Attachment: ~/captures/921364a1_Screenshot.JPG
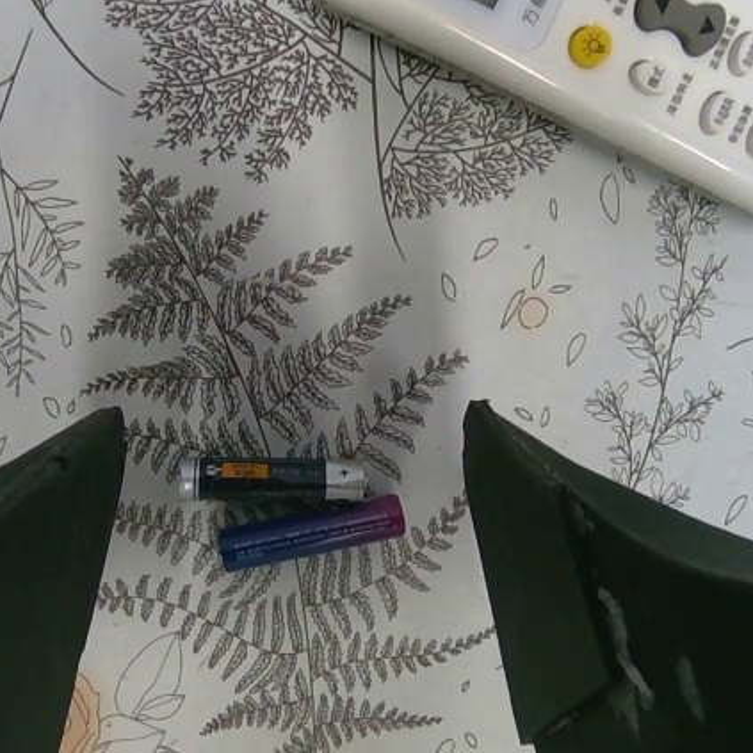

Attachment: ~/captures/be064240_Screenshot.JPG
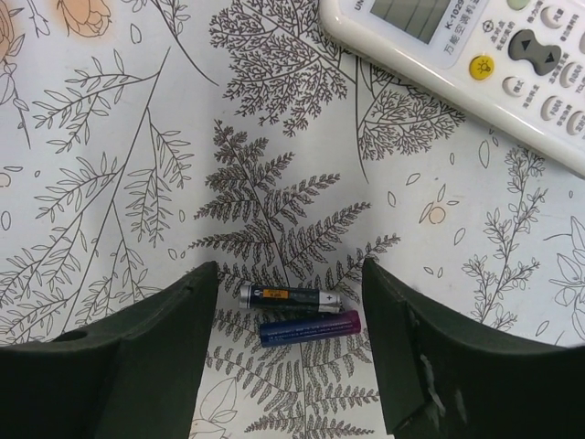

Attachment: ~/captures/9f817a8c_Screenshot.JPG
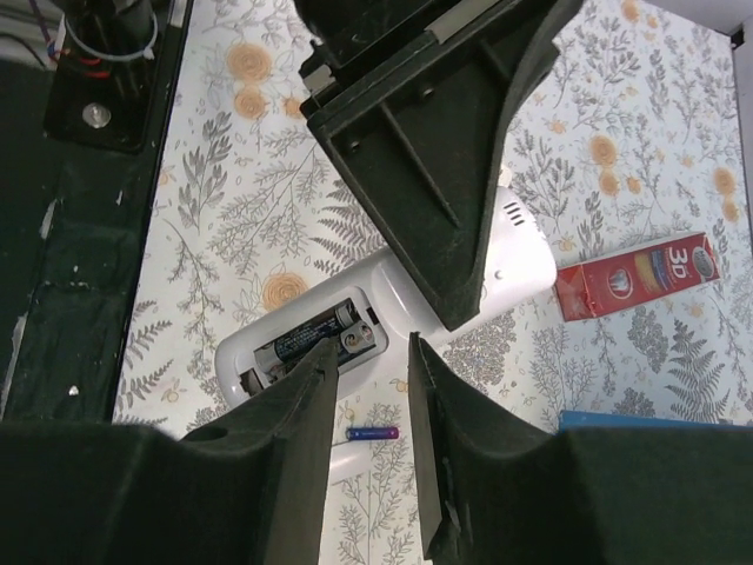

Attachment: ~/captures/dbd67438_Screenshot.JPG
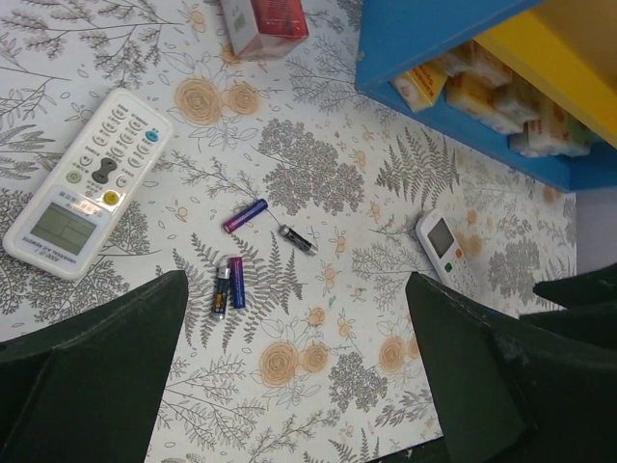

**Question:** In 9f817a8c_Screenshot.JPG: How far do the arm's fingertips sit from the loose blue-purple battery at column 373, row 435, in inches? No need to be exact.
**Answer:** 10

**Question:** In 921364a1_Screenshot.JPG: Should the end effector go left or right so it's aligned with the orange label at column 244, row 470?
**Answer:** left

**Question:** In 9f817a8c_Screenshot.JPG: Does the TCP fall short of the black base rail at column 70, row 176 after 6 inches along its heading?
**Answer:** yes

